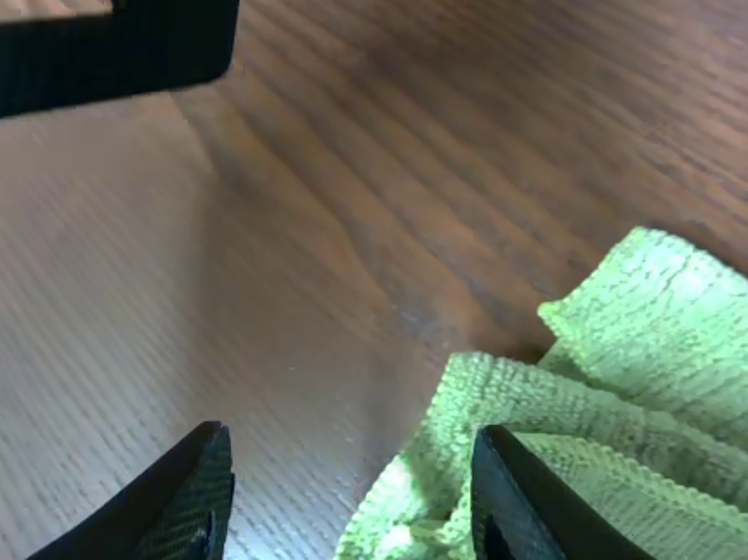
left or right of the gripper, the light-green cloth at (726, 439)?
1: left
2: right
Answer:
2
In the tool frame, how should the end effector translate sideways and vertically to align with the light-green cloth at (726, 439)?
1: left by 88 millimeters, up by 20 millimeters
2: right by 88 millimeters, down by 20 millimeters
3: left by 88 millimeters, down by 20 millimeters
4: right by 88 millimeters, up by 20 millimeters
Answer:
2
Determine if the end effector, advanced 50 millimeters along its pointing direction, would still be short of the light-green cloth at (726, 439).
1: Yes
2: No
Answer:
2
